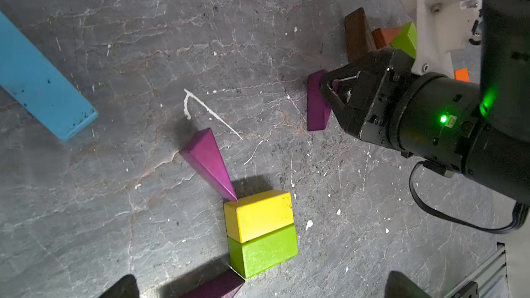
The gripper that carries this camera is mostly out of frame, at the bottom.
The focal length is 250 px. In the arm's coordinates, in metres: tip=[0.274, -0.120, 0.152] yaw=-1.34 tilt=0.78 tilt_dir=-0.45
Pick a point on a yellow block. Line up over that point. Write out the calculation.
Yellow block: at (261, 212)
Spot straight below the gripper: (175, 229)
Error right in the image ≈ 0.066 m
Error up in the image ≈ 0.011 m
Image right, in the arm's axes = (cos(yaw), sin(yaw)) = (cos(-1.34), sin(-1.34)) = (0.229, -0.973)
Image up, in the arm's axes = (-sin(yaw), cos(yaw)) = (0.973, 0.229)
Move = error right × image right + error up × image up = 0.066 × (0.229, -0.973) + 0.011 × (0.973, 0.229) = (0.026, -0.062) m
Target = tip + move = (0.274, -0.120) + (0.026, -0.062) = (0.300, -0.182) m
Length of the move = √(0.026² + (-0.062)²) = 0.067 m
Lined up before the move (within 0.02 m)? 0.067 ≥ 0.02, so no
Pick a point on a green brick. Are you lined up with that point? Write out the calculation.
Green brick: at (256, 254)
Spot straight below the gripper: (175, 229)
Error right in the image ≈ 0.063 m
Error up in the image ≈ -0.022 m
Image right, in the arm's axes = (cos(yaw), sin(yaw)) = (cos(-1.34), sin(-1.34)) = (0.229, -0.973)
Image up, in the arm's axes = (-sin(yaw), cos(yaw)) = (0.973, 0.229)
Move = error right × image right + error up × image up = 0.063 × (0.229, -0.973) + (-0.022) × (0.973, 0.229) = (-0.007, -0.066) m
Target = tip + move = (0.274, -0.120) + (-0.007, -0.066) = (0.267, -0.186) m
Length of the move = √((-0.007)² + (-0.066)²) = 0.066 m
Lined up (within 0.02 m)? 0.066 ≥ 0.02, so no
